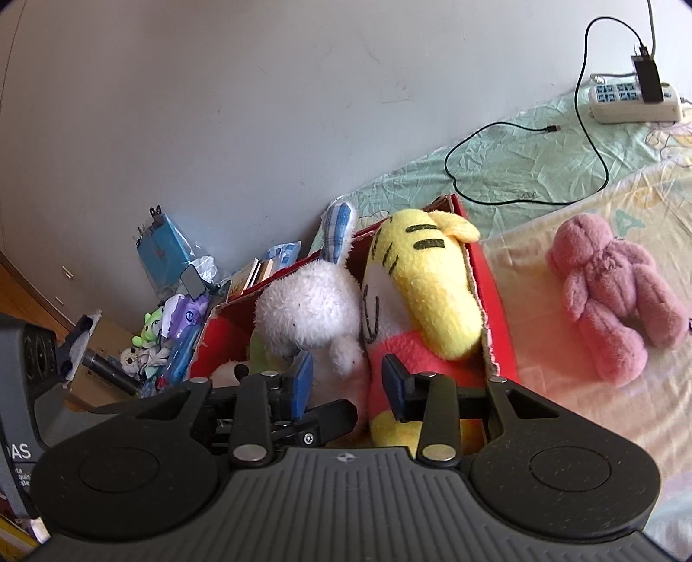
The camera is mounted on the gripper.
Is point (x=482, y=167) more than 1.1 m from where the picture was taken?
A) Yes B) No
B
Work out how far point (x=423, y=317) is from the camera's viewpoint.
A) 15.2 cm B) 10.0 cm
A
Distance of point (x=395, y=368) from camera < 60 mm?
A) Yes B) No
B
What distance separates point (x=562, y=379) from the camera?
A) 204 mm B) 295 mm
A
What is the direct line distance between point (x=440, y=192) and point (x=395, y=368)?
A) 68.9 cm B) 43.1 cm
B
